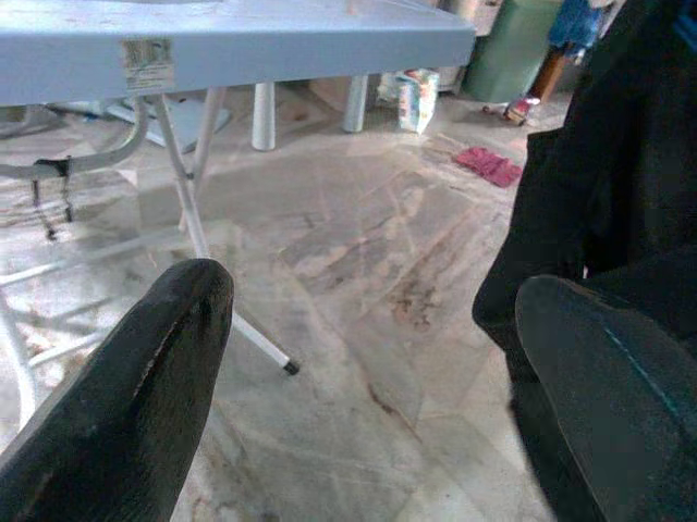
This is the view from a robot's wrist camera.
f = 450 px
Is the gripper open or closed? The gripper is open, with a wide gap between its two dark fingers.
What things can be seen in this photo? There is a pale table with metal legs, a green bin, a reddish cloth on the floor, a colorful packet, some dark fabric and two dark gripper fingers.
camera to point (41, 330) distance pls The distance from the camera to point (41, 330) is 931 millimetres.
camera distance: point (69, 225) less than the counter leg located at (191, 200)? Nope.
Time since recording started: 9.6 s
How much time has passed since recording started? 9.6 seconds
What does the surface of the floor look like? The floor has a marble-like look, with grey and whitish patches and brown veins.
What's the 3D distance point (41, 330) to the counter leg located at (191, 200)? The 3D distance between point (41, 330) and the counter leg located at (191, 200) comes to 438 millimetres.
